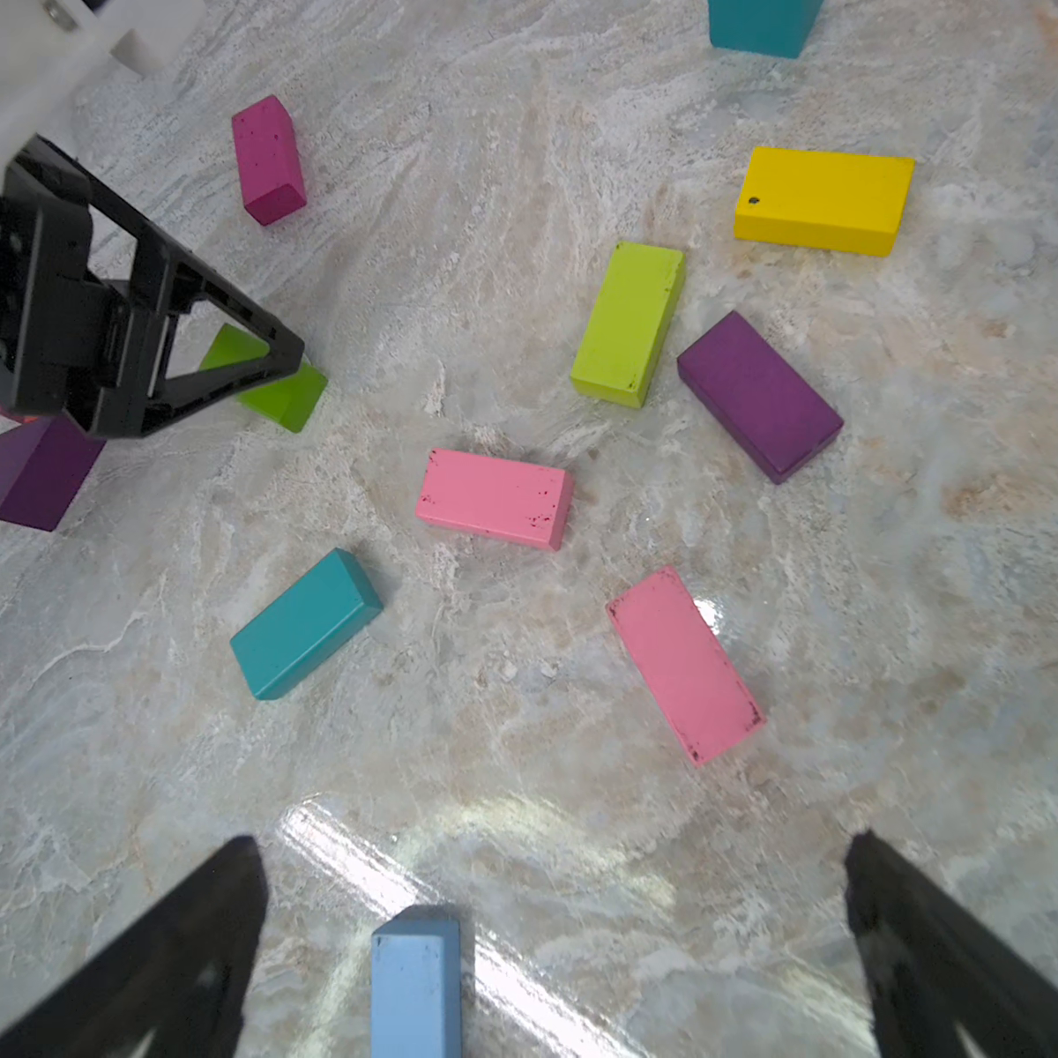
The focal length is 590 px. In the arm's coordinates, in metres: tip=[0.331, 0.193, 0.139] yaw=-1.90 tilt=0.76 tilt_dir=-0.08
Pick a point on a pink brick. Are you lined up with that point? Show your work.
Pink brick: at (674, 648)
Going straight down, the gripper lands at: (647, 777)
Error right in the picture: about 0.012 m
Error up in the picture: about 0.042 m
Picture right, in the arm's axes = (cos(yaw), sin(yaw)) = (cos(-1.90), sin(-1.90)) = (-0.323, -0.946)
Picture up, in the arm's axes = (-sin(yaw), cos(yaw)) = (0.946, -0.323)
Move = error right * picture right + error up * picture up = 0.012 * (-0.323, -0.946) + 0.042 * (0.946, -0.323) = (0.036, -0.025) m
New position = tip + move = (0.331, 0.193) + (0.036, -0.025) = (0.367, 0.168) m
Length of the move = sqrt(0.036^2 + (-0.025)^2) = 0.044 m
Lined up (within 0.02 m)? 0.044 >= 0.02, so no
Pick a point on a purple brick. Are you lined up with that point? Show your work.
Purple brick: at (763, 402)
Going straight down, the gripper lands at: (647, 777)
Error right in the picture: about 0.048 m
Error up in the picture: about 0.125 m
Picture right, in the arm's axes = (cos(yaw), sin(yaw)) = (cos(-1.90), sin(-1.90)) = (-0.323, -0.946)
Picture up, in the arm's axes = (-sin(yaw), cos(yaw)) = (0.946, -0.323)
Move = error right * picture right + error up * picture up = 0.048 * (-0.323, -0.946) + 0.125 * (0.946, -0.323) = (0.103, -0.086) m
New position = tip + move = (0.331, 0.193) + (0.103, -0.086) = (0.434, 0.107) m
Length of the move = sqrt(0.103^2 + (-0.086)^2) = 0.134 m
Lined up (within 0.02 m)? 0.134 >= 0.02, so no
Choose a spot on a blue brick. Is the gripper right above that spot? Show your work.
Blue brick: at (328, 604)
Going straight down, the gripper lands at: (647, 777)
Error right in the picture: about -0.129 m
Error up in the picture: about 0.061 m
Picture right, in the arm's axes = (cos(yaw), sin(yaw)) = (cos(-1.90), sin(-1.90)) = (-0.323, -0.946)
Picture up, in the arm's axes = (-sin(yaw), cos(yaw)) = (0.946, -0.323)
Move = error right * picture right + error up * picture up = -0.129 * (-0.323, -0.946) + 0.061 * (0.946, -0.323) = (0.099, 0.102) m
New position = tip + move = (0.331, 0.193) + (0.099, 0.102) = (0.430, 0.295) m
Length of the move = sqrt(0.099^2 + 0.102^2) = 0.142 m
Lined up (within 0.02 m)? 0.142 >= 0.02, so no
